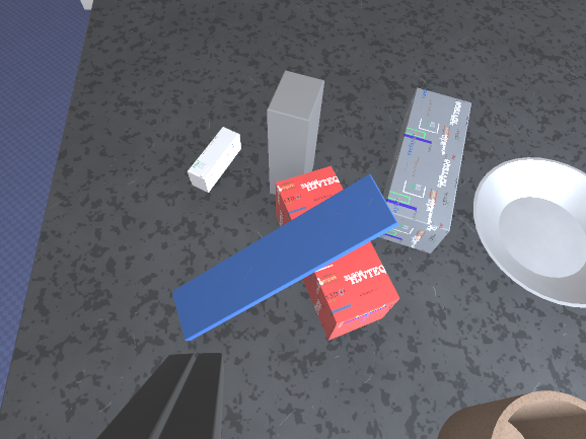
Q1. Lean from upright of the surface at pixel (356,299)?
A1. About 90 degrees.

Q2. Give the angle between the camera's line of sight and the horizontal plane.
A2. About 62 degrees.

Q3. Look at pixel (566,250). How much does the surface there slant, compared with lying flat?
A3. About 0 degrees.

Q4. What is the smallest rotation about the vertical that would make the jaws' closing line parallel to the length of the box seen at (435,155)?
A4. About 70 degrees.

